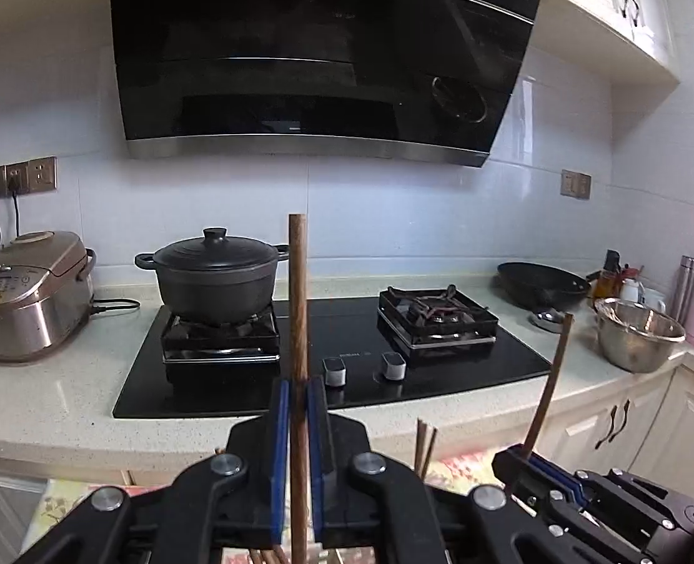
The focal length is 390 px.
<question>Does the spot at (190, 148) sit beyond the 31 cm mark from the camera? Format: JSON</question>
<answer>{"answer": true}</answer>
<question>In terms of distance from the camera, by what margin does the spot at (122, 275) exceed the spot at (347, 82) in cm? Format: JSON</question>
<answer>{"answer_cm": 15.8}</answer>
<question>Can you tell how far the spot at (318, 370) is from the camera in cm? Format: JSON</question>
<answer>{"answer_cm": 64.8}</answer>
<question>Let me know the depth of the spot at (90, 422). Give it in cm. Format: JSON</question>
<answer>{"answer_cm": 44.2}</answer>
<question>please estimate depth for the spot at (172, 18)
Give it in cm. Format: JSON</question>
<answer>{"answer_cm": 54.5}</answer>
